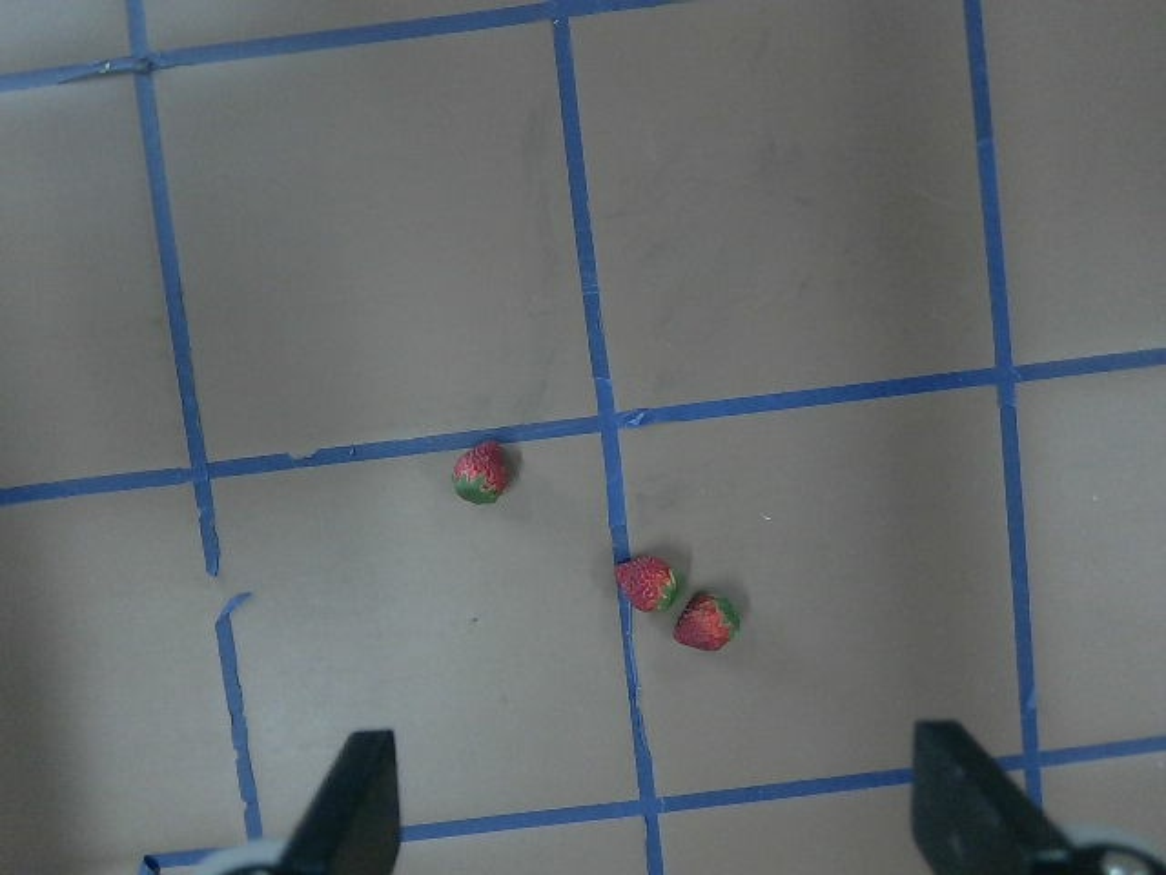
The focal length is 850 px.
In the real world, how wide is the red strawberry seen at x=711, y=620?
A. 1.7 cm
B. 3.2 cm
B. 3.2 cm
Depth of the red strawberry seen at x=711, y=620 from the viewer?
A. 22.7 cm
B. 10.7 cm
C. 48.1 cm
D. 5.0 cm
C. 48.1 cm
